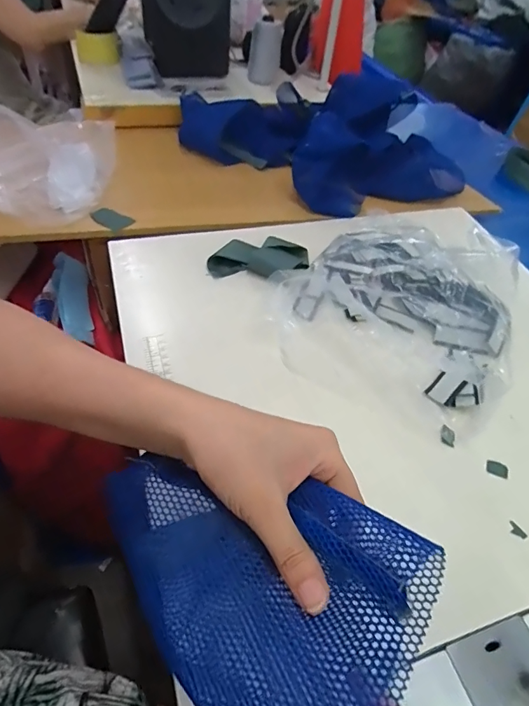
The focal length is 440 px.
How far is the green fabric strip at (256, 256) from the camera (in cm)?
53.1
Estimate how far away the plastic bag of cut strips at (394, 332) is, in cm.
49.3
